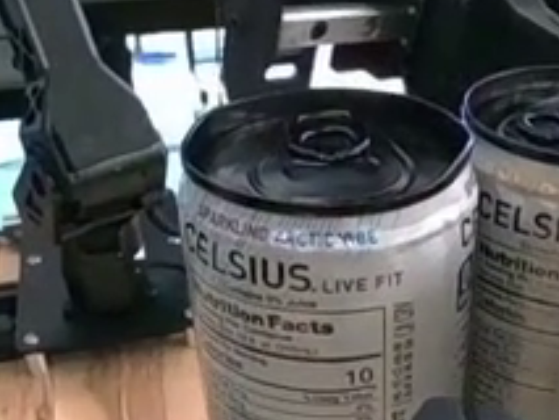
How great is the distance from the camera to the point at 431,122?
6.59 inches

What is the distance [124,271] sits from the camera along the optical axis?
0.617 meters

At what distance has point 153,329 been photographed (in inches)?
24.22

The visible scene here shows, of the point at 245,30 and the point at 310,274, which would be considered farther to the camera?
the point at 245,30

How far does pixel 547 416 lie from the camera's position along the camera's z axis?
0.176 metres

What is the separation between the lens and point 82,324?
61.8 centimetres

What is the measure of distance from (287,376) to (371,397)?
1.6cm

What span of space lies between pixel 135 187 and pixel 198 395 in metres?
0.142

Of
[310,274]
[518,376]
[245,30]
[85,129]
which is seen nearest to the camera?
[310,274]

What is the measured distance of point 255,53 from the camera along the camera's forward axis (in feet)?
0.783

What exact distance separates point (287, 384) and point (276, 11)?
0.112 metres

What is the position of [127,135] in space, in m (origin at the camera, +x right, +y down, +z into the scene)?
(-0.094, -0.046, 0.568)

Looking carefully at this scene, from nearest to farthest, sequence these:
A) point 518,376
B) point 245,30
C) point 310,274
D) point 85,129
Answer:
point 310,274
point 518,376
point 245,30
point 85,129

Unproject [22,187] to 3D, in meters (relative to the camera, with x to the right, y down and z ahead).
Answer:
(-0.167, -0.013, 0.600)

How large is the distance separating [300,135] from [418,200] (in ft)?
0.102

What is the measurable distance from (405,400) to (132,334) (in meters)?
0.470

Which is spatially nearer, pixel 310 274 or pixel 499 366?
pixel 310 274

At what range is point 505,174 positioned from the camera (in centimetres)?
16.2

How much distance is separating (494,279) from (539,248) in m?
0.013

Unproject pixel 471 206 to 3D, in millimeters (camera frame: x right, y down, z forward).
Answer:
(36, -1, 154)

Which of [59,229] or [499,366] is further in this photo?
[59,229]

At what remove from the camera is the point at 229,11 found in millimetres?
238

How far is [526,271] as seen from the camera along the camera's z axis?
166mm
